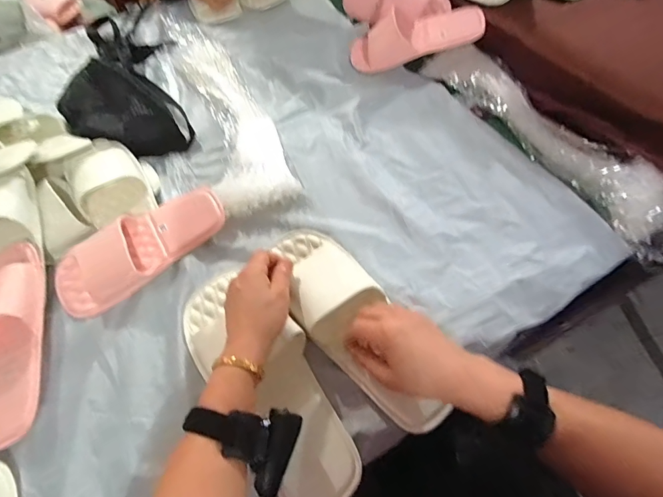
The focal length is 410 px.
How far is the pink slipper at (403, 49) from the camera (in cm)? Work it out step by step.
Opposite edges: (349, 56), (483, 12)
Physical size across the view ≈ 25.2 cm
Size in the image = √((483 - 349)² + (56 - 12)²) = 141 px
Depth = focal length × physical size / size in the image = 410 × 25.2 / 141 = 73.3 cm
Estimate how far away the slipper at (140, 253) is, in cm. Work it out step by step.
Opposite edges: (58, 299), (219, 199)
Physical size across the view ≈ 25.4 cm
Size in the image = √((219 - 58)² + (299 - 199)²) = 190 px
Depth = focal length × physical size / size in the image = 410 × 25.4 / 190 = 54.8 cm
